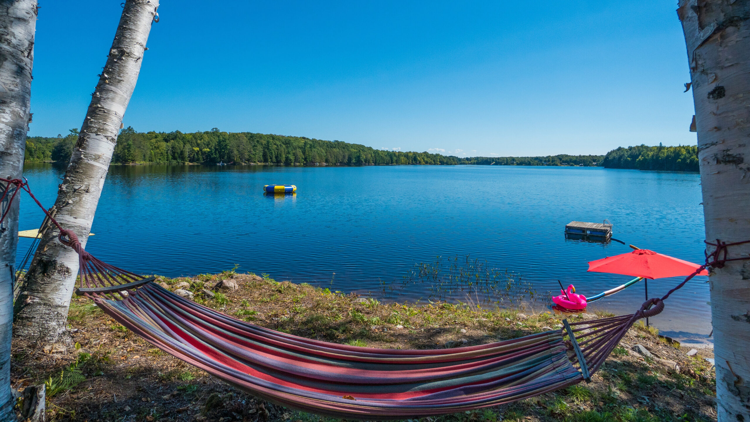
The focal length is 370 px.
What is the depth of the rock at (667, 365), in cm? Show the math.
Opposite edges: (654, 358), (679, 372)
Real size ≈ 31.0 cm
Apparent size = √((679 - 654)² + (372 - 358)²) = 29 px
Distance = focal length · real size / apparent size = 370 · 31.0 / 29 = 395.5 cm
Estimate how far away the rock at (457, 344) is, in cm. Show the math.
Opposite edges: (444, 345), (468, 341)
Real size ≈ 26.1 cm
Apparent size = √((468 - 444)² + (345 - 341)²) = 24 px
Distance = focal length · real size / apparent size = 370 · 26.1 / 24 = 402.4 cm
